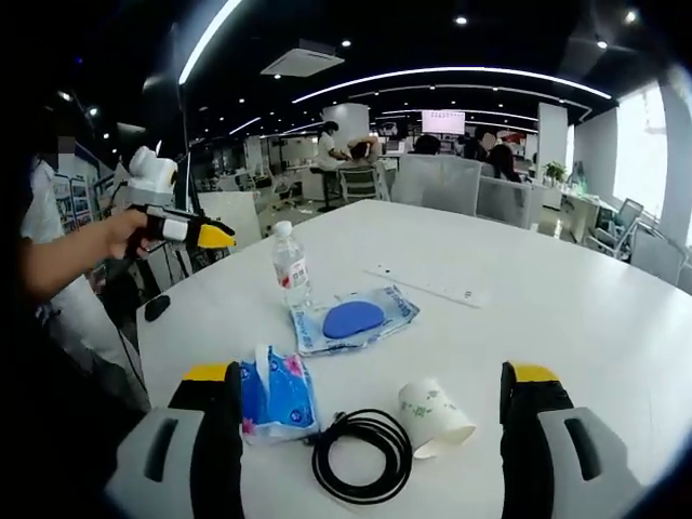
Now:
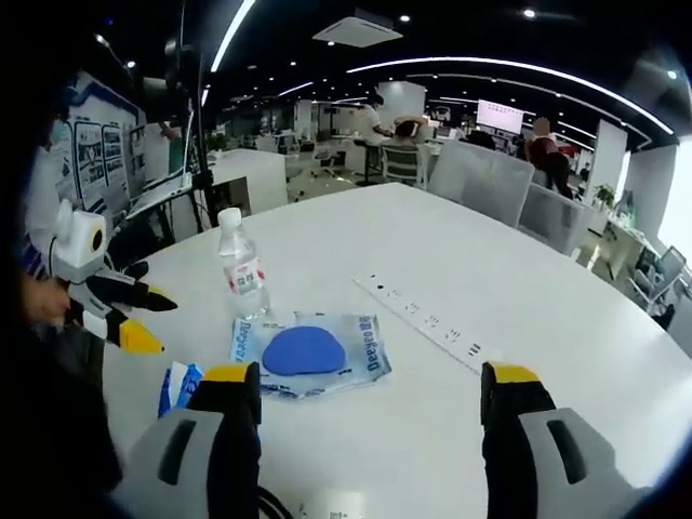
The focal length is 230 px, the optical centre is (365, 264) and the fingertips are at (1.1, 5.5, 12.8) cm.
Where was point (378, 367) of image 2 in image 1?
[410, 311]
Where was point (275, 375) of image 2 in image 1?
[337, 339]
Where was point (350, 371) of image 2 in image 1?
[391, 320]
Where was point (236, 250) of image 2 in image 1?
[290, 251]
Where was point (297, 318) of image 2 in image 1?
[339, 299]
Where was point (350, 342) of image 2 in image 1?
[384, 304]
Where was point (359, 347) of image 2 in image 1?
[391, 305]
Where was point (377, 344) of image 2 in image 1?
[403, 299]
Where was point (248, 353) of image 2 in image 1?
[309, 331]
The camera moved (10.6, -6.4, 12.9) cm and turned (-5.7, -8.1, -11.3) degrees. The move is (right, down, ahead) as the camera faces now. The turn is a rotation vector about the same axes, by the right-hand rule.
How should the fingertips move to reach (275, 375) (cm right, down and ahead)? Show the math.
Match in image 1: (337, 339)
Lens distortion: too large to triangulate
Estimated depth ≈ 25.7 cm
Right of the camera ≈ -11.7 cm
Down from the camera ≈ 14.5 cm
From the fingertips = (right, down, depth) − fingertips = (-11.7, 14.5, 25.7) − (1.1, 5.5, 12.8) = (-12.8, 9.0, 12.9) cm
Between the fingers? no
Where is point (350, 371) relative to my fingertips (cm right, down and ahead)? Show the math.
Match in image 1: (391, 320)
Lens distortion: too large to triangulate
Estimated depth ≈ 27.0 cm
Right of the camera ≈ -1.8 cm
Down from the camera ≈ 13.7 cm
From the fingertips = (right, down, depth) − fingertips = (-1.8, 13.7, 27.0) − (1.1, 5.5, 12.8) = (-2.9, 8.2, 14.2) cm
Between the fingers? no
